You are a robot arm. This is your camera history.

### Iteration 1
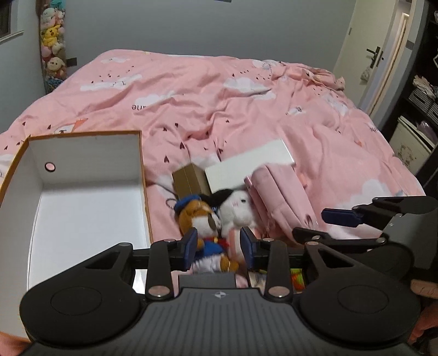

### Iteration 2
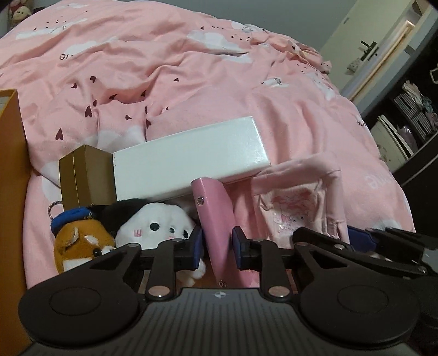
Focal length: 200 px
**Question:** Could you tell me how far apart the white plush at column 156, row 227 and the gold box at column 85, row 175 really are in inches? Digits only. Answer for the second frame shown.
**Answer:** 3.3


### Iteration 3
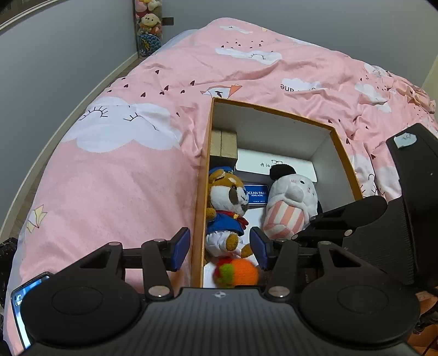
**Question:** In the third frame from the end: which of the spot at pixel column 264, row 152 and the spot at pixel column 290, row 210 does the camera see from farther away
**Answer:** spot at pixel column 264, row 152

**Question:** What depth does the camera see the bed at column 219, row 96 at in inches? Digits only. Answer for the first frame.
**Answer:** 22.9

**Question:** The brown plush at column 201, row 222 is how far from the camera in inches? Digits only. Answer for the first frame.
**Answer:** 11.3

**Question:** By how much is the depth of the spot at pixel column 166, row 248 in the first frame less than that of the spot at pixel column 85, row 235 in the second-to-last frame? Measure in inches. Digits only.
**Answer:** 1.5

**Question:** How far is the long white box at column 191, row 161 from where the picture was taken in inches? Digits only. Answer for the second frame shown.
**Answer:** 7.8

